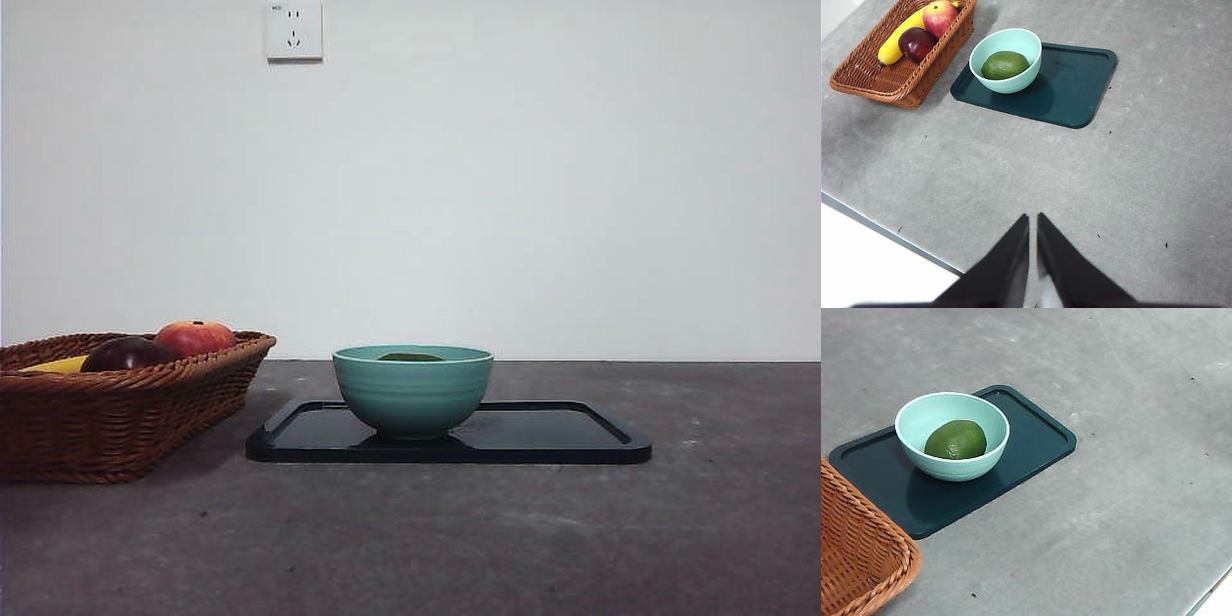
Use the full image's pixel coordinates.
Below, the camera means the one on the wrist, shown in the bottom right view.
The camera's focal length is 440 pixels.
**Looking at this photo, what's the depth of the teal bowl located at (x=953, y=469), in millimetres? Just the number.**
470

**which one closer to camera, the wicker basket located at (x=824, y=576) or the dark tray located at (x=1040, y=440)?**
wicker basket

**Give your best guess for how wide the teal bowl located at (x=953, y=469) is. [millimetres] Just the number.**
118

